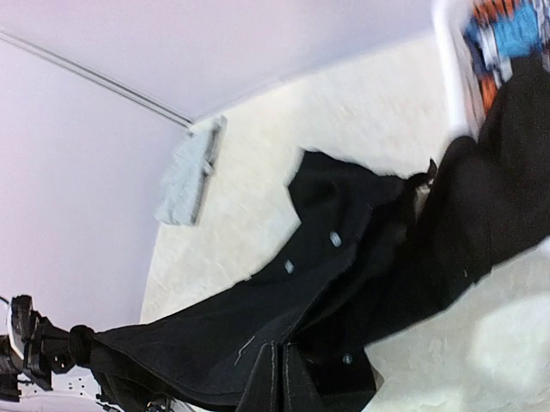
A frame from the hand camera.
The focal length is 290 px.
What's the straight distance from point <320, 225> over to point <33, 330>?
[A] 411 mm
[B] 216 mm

[A] 411 mm

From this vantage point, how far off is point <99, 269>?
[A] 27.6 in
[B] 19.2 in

[A] 27.6 in

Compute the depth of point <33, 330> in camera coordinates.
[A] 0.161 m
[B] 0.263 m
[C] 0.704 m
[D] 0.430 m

[B] 0.263 m

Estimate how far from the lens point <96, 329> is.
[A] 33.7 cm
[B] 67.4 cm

[B] 67.4 cm

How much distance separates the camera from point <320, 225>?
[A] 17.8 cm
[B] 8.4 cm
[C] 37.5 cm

[C] 37.5 cm

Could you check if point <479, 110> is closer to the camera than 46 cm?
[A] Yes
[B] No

[A] Yes

